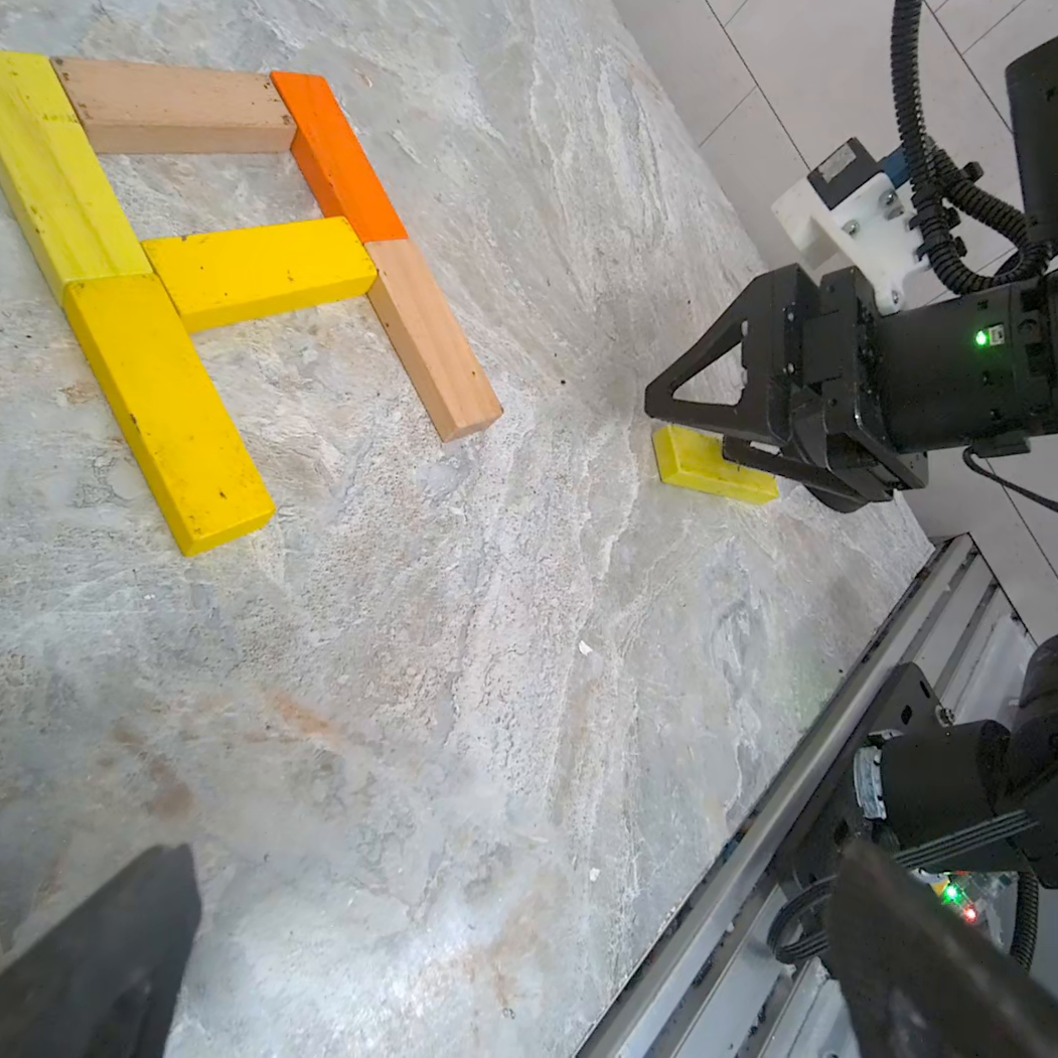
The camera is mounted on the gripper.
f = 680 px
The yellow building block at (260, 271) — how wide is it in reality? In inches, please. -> 1.3
